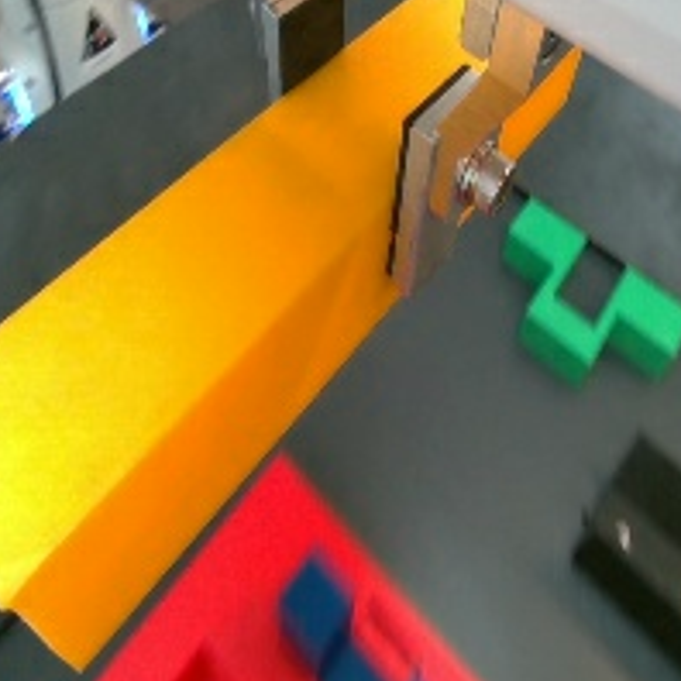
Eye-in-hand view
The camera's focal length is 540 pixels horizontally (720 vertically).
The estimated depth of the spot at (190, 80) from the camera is 42.8 cm.
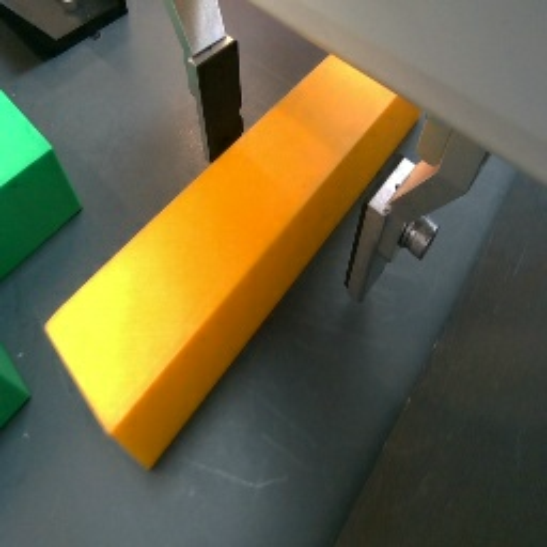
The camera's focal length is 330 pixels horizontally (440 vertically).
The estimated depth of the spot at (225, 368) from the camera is 12.8 cm.
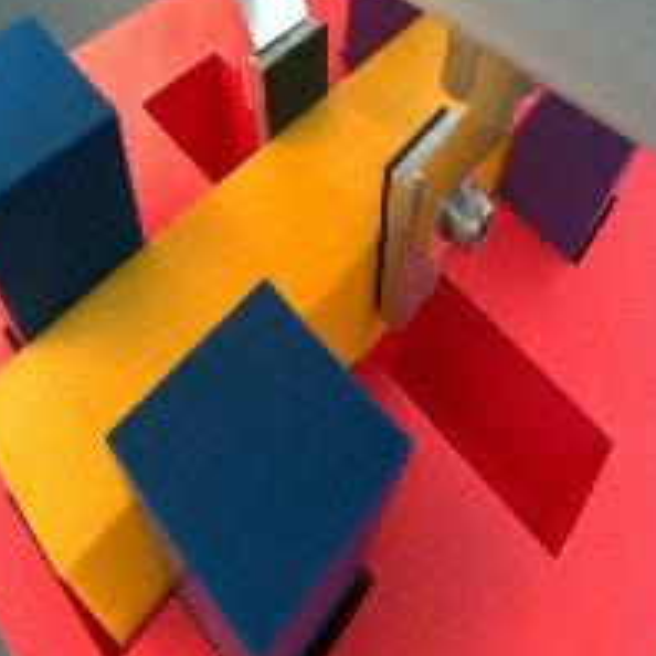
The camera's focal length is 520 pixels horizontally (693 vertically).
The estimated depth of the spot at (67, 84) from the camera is 9.5 cm.
